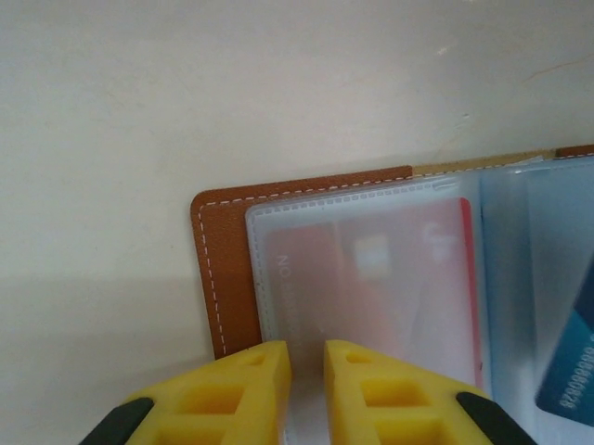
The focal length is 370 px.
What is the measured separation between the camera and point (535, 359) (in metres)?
0.097

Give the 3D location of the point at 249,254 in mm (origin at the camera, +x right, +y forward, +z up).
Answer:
(-12, 91, -8)

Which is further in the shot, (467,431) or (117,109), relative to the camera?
(117,109)

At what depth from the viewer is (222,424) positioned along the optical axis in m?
0.058

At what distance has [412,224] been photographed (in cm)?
9.5

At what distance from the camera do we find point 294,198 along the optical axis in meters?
0.092

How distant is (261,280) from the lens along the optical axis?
92 millimetres

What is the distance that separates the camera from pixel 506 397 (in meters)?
0.104

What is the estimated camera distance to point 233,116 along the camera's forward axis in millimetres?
88

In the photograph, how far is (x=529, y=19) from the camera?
100 mm

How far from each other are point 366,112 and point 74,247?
79 mm

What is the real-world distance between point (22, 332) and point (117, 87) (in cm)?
6.2

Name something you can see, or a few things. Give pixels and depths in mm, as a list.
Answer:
- card holder (221, 269): 91 mm

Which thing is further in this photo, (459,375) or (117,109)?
(459,375)

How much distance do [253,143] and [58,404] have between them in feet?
0.269

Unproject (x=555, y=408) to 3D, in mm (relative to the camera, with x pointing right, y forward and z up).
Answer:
(66, 92, -48)

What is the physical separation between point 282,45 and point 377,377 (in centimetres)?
7.7
